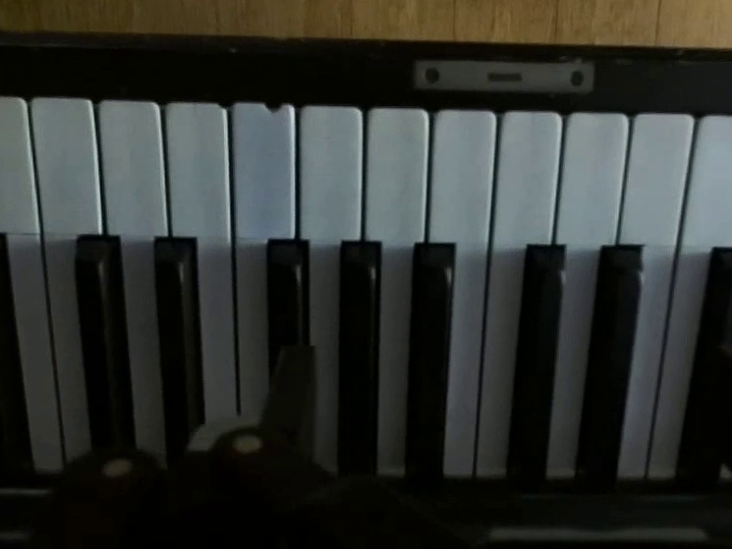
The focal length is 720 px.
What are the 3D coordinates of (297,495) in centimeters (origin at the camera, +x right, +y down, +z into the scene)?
(-0.9, 3.0, 9.7)

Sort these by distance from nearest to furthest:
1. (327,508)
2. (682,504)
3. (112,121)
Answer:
1. (327,508)
2. (112,121)
3. (682,504)

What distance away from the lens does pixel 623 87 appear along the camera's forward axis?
0.272 m

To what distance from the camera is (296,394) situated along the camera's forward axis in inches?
5.25

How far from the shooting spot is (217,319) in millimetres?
274

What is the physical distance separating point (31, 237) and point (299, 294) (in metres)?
0.100

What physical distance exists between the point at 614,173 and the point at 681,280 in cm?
5.0

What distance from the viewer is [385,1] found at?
3.139 feet

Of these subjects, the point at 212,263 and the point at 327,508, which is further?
the point at 212,263

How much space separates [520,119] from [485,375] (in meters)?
0.098

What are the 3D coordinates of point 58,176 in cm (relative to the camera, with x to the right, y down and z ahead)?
(-11.0, -3.5, 26.0)

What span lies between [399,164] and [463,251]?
0.040 meters

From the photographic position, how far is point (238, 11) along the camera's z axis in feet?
3.124

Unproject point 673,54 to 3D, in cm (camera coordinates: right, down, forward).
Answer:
(11.6, -8.3, 27.5)

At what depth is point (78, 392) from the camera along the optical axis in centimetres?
28.0

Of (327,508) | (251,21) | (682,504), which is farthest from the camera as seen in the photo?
(251,21)

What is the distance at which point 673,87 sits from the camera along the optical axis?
0.882 ft

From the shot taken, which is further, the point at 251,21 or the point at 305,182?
the point at 251,21

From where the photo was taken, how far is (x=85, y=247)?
26.2cm

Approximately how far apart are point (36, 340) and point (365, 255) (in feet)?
0.424

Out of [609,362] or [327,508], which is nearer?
[327,508]

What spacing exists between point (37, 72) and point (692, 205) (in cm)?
24.1

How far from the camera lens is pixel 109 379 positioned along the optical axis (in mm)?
269
